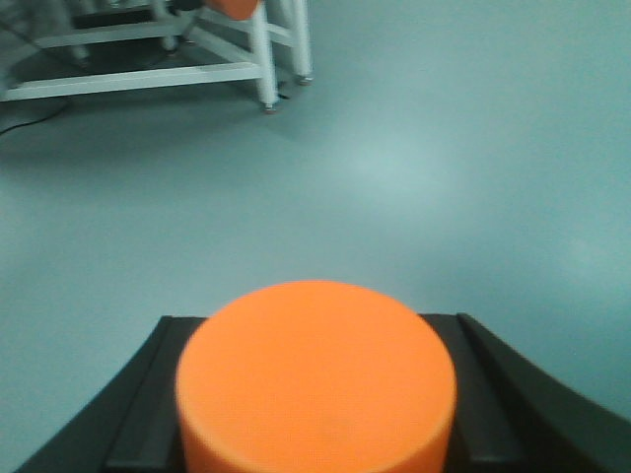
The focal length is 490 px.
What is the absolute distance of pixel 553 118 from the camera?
1.67m

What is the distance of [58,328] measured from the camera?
48.39 inches

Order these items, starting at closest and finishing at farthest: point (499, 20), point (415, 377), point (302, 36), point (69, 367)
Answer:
point (415, 377) < point (69, 367) < point (302, 36) < point (499, 20)

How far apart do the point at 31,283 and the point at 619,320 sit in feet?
4.92

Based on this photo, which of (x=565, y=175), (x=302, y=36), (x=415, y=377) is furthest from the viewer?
(x=302, y=36)

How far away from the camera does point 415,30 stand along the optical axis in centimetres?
209.8

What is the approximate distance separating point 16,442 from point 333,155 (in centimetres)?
112.7

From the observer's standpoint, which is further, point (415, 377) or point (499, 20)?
point (499, 20)

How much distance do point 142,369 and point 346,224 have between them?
130.3 centimetres

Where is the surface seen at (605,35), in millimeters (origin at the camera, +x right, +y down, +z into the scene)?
(1203, -753, 2008)

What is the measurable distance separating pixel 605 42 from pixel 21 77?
2.33 m

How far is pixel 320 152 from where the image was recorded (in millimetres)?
1610

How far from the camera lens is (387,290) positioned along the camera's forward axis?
1.25m

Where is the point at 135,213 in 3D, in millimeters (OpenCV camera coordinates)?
(-531, -18, 1473)

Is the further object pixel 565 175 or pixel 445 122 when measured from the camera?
pixel 445 122

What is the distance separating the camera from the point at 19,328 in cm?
123.5

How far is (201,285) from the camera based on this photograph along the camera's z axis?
129.3 centimetres

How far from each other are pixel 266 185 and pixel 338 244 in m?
0.32

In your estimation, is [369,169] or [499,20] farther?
[499,20]

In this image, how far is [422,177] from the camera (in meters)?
1.51

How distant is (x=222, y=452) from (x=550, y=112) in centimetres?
186.2

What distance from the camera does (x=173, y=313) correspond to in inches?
47.37

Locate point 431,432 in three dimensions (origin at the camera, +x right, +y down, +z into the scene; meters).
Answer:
(0.020, 0.035, 0.081)
